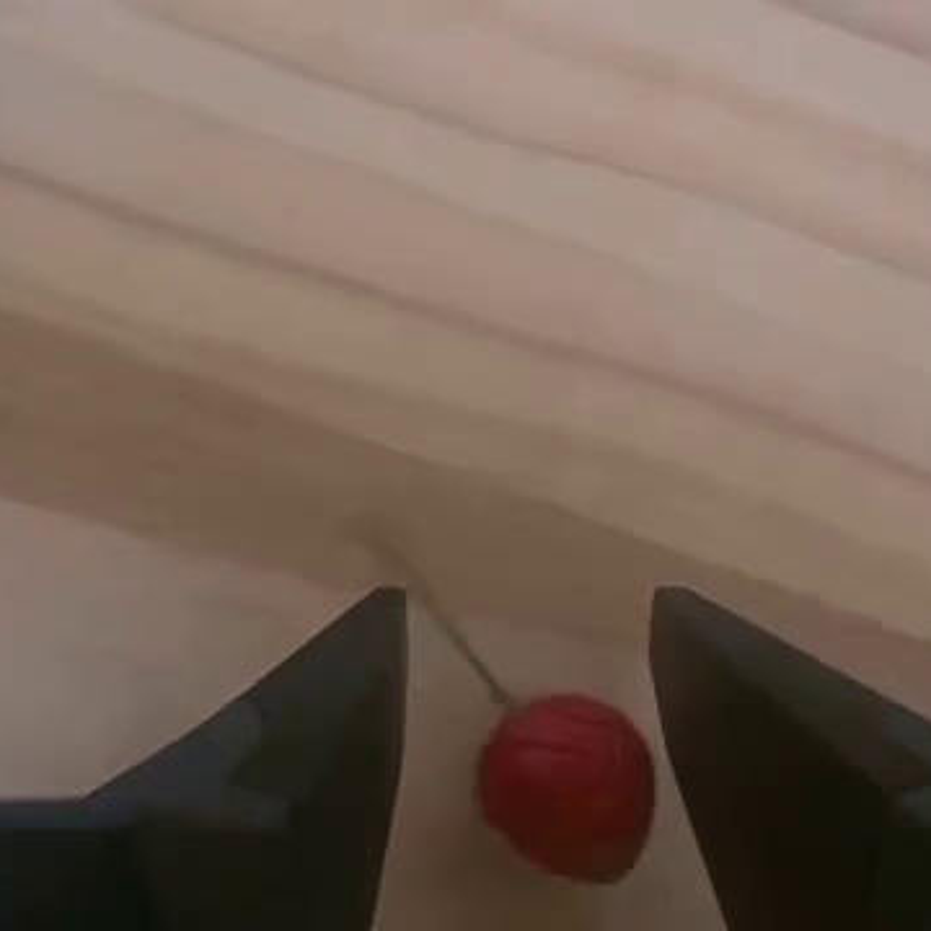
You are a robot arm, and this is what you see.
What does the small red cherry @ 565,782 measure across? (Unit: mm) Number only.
23
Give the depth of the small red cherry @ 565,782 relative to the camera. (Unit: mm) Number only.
103
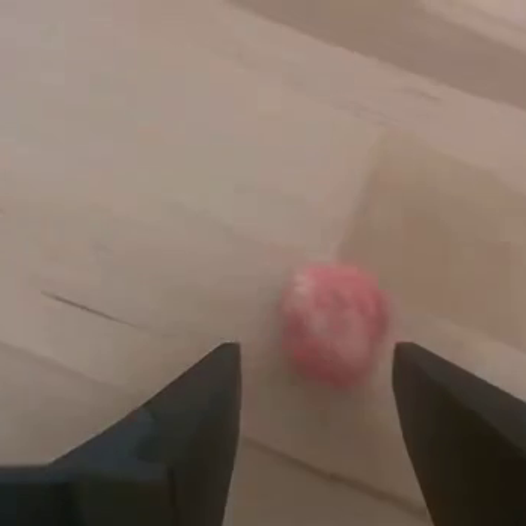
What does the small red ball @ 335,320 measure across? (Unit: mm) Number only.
28
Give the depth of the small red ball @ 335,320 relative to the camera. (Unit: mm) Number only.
123
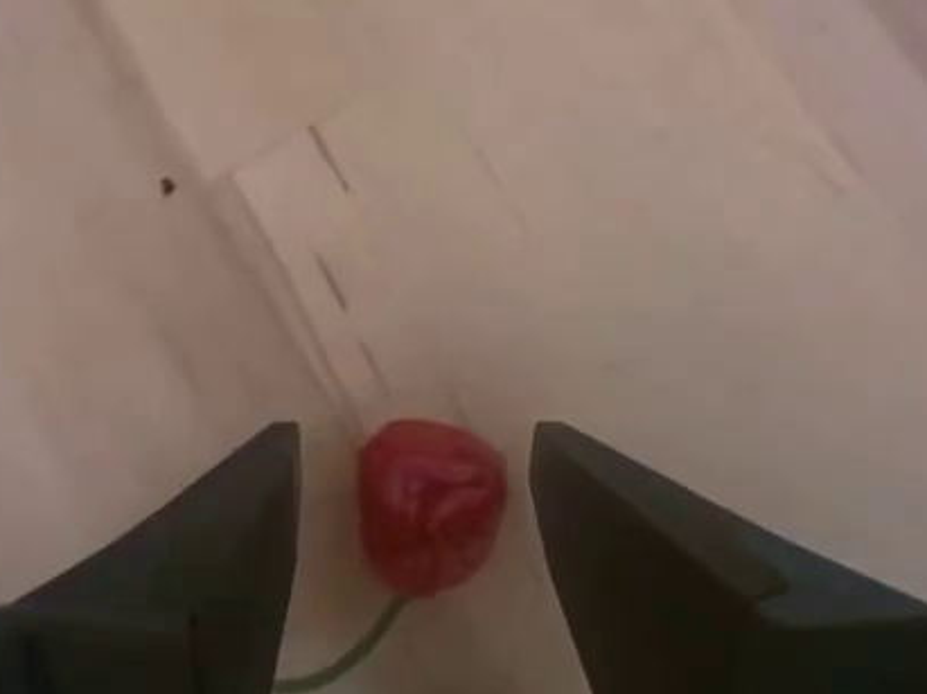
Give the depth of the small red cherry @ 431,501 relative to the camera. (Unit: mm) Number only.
103
